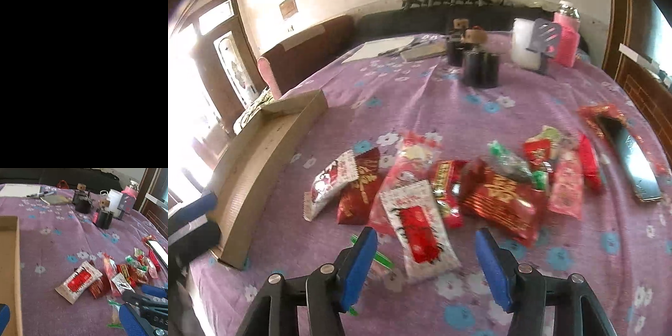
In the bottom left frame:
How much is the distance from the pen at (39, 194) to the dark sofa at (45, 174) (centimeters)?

98.2 centimeters

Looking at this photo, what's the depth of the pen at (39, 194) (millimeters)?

506 millimeters

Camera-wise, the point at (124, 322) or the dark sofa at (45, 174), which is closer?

the point at (124, 322)

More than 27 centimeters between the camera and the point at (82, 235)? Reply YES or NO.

YES

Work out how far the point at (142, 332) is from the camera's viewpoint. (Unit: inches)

2.7 inches

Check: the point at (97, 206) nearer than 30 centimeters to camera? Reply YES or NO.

NO

